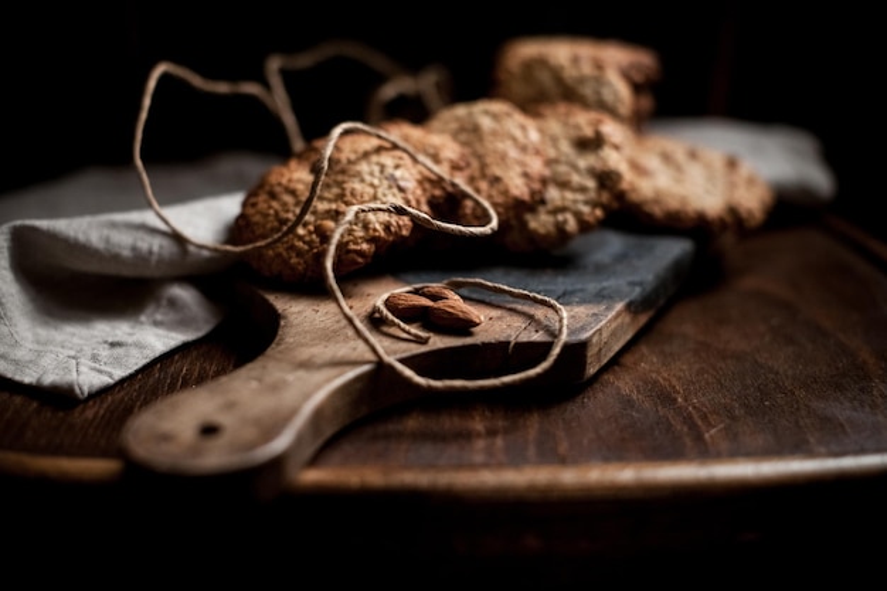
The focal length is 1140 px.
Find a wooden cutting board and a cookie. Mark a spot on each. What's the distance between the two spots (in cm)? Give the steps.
Wooden cutting board: at (354, 377), depth ≈ 36.1 cm
Cookie: at (337, 194), depth ≈ 42.2 cm
Offset in the image plane ≈ 6.4 cm
Depth offset = 42.2 − 36.1 = 6.1 cm
Straight-line distance = √(offset in the image plane² + depth offset²) = √(6.4² + 6.1²) = 8.8 cm
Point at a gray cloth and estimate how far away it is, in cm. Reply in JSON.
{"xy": [763, 153], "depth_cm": 61.6}
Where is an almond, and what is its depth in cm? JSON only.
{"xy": [454, 315], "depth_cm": 39.0}
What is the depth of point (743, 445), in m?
0.362
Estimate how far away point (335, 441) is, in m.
0.358
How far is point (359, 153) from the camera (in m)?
0.434
